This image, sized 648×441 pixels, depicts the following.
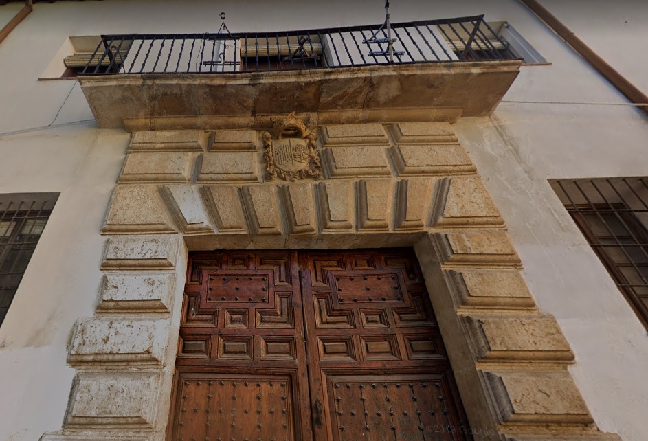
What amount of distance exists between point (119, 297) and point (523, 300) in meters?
2.55

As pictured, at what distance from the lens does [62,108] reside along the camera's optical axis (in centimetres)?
355

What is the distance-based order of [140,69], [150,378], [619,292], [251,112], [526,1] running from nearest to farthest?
[150,378] → [619,292] → [251,112] → [140,69] → [526,1]

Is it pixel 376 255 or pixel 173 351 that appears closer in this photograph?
pixel 173 351

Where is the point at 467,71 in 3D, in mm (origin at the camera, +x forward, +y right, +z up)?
(3074, 1235, 1285)

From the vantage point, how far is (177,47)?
4.24 meters

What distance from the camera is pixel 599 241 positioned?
2.78m

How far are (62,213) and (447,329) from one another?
2.90 m

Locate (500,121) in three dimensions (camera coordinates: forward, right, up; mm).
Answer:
(3420, 1690, 950)

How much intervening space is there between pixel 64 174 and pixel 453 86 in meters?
3.39

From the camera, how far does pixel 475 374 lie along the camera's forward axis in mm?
2061

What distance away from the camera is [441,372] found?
7.59 ft

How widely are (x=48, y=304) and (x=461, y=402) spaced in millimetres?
2644

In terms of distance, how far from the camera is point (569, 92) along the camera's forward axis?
3.73 metres

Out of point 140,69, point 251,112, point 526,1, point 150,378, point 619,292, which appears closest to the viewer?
point 150,378

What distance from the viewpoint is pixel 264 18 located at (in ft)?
15.9

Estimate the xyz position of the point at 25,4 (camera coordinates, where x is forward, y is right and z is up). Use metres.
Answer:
(4.88, -4.07, 2.95)

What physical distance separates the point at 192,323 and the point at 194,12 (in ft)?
14.5

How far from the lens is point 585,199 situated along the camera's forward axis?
118 inches

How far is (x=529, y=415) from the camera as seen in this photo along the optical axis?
73.5 inches

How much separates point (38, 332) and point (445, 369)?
2531 mm

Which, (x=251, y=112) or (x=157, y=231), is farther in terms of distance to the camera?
(x=251, y=112)

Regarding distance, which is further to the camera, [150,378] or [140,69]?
[140,69]
